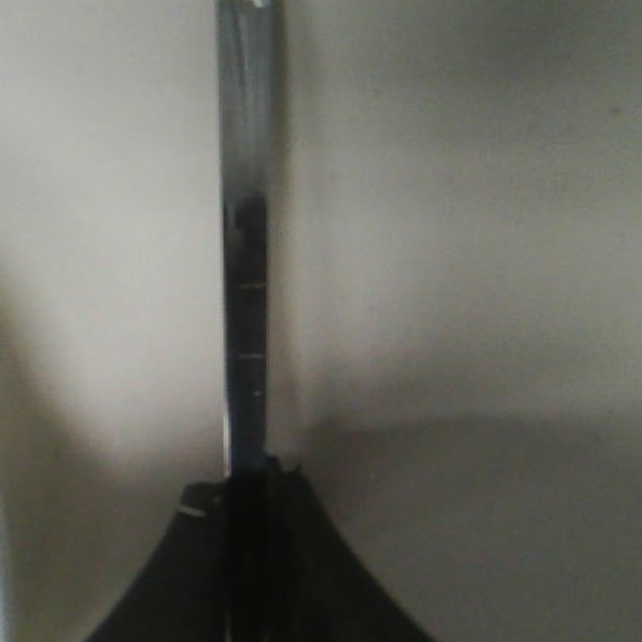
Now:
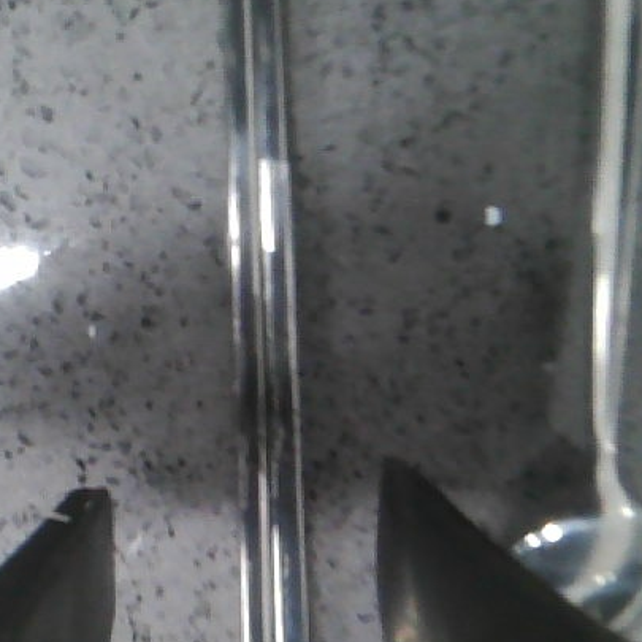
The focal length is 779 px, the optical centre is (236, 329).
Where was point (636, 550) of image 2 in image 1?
out of view
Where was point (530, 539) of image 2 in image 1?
out of view
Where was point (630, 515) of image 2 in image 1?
out of view
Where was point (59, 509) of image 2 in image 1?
on the gripper
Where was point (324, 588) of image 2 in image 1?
out of view
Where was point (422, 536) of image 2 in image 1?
on the gripper
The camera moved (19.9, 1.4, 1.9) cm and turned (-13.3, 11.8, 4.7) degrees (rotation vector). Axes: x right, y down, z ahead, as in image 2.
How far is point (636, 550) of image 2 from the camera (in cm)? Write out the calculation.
Same point in image 1: out of view, so can't triangulate
Estimated depth: about 15.8 cm
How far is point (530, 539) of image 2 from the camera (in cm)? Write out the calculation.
Same point in image 1: out of view, so can't triangulate
Estimated depth: about 15.6 cm
